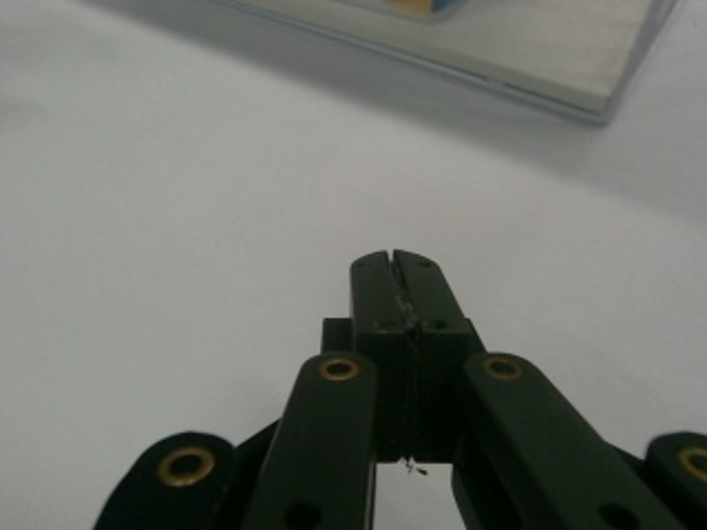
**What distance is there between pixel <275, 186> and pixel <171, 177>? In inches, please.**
2.2 in.

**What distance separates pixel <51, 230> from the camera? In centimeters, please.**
23.0 cm.

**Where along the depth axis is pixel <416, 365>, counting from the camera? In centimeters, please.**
8.0 cm.

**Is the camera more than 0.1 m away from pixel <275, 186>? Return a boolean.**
True

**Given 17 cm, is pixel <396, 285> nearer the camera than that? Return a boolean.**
True

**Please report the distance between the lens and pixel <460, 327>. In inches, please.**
3.2 in.

